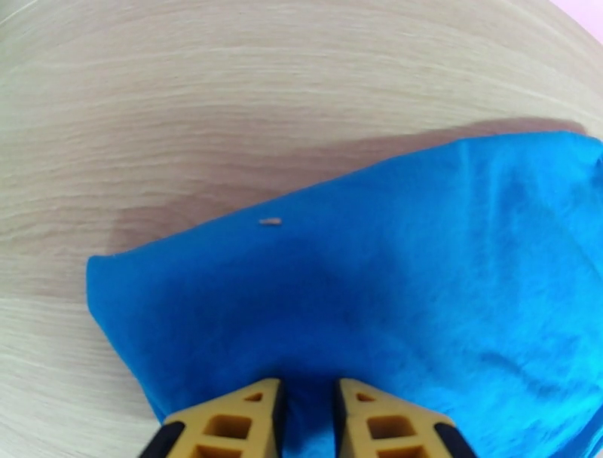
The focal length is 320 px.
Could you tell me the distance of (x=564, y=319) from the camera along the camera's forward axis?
107 millimetres

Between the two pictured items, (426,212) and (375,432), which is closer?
(375,432)

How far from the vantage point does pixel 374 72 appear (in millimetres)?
102

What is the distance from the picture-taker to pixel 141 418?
0.087 meters

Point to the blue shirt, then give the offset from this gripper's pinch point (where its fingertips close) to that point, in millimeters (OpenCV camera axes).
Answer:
(393, 286), offset (25, -33, 5)

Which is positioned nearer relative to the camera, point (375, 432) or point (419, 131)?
point (375, 432)

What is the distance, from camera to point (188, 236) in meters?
0.087

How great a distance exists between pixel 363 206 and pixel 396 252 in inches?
0.70

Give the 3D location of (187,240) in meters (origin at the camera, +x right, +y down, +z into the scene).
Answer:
(-0.034, 0.001, 0.087)

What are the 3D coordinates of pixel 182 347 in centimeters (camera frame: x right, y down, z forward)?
(-3.7, 3.3, 8.5)

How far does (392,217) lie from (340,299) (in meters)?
0.029

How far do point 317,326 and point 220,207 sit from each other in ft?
0.151

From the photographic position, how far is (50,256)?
8.3 cm

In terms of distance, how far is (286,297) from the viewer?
9.1 cm

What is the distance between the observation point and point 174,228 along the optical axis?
0.091 m

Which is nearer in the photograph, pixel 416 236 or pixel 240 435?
pixel 240 435

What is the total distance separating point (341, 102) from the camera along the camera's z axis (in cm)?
10.0
